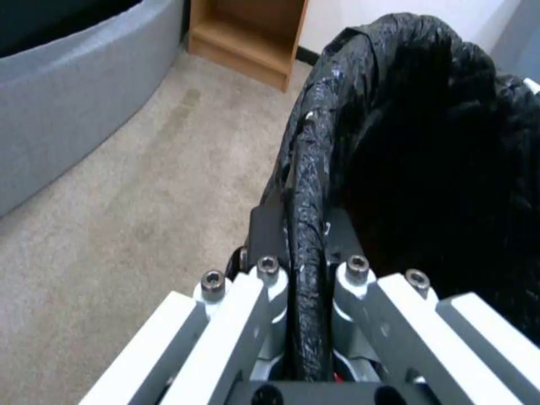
Comparing point column 238, row 118 with point column 350, row 76, the nearer to the camera is point column 350, row 76.
Comparing point column 119, row 300 with point column 117, row 181, the nearer to the camera is point column 119, row 300.
Comparing point column 317, row 327 with point column 450, row 50, the nearer to the camera is point column 317, row 327.
The range from the camera to point column 274, row 52 is 111.0 cm.
Straight-line distance, point column 350, row 76 to point column 117, row 181: 60.8 cm.
